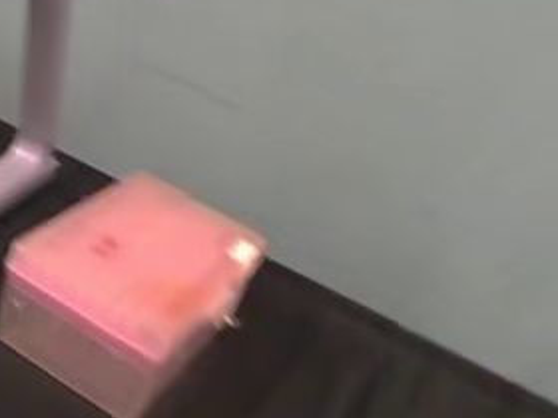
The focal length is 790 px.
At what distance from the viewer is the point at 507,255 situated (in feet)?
2.495

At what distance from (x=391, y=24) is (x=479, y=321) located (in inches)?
11.68

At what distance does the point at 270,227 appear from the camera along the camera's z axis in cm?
81.9

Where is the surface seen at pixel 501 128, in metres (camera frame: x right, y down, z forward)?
(0.190, -0.071, 0.718)

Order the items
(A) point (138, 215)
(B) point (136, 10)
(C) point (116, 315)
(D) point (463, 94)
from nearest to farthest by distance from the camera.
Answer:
1. (C) point (116, 315)
2. (A) point (138, 215)
3. (D) point (463, 94)
4. (B) point (136, 10)

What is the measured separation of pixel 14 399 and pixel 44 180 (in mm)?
183

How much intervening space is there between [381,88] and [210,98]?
0.168 meters

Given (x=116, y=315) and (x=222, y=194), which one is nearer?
(x=116, y=315)

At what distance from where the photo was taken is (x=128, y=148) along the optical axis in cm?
83.2

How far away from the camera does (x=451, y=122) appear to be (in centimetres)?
72.6

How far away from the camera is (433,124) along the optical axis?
2.400 feet

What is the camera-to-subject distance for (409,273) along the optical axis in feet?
2.603

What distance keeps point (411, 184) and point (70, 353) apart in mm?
474

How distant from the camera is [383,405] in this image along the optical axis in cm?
42.9

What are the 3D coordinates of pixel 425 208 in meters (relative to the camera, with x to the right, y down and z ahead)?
(0.133, -0.002, 0.763)

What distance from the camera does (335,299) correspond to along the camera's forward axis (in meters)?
0.498

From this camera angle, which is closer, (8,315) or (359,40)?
(8,315)

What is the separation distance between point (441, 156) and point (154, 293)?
17.60 inches

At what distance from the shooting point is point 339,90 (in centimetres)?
74.3

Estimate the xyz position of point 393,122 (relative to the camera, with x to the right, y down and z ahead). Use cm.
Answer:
(10.2, -8.0, 74.0)

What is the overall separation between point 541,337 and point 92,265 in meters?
0.549

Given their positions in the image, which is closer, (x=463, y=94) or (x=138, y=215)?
(x=138, y=215)

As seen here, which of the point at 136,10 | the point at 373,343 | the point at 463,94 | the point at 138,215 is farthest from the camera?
the point at 136,10
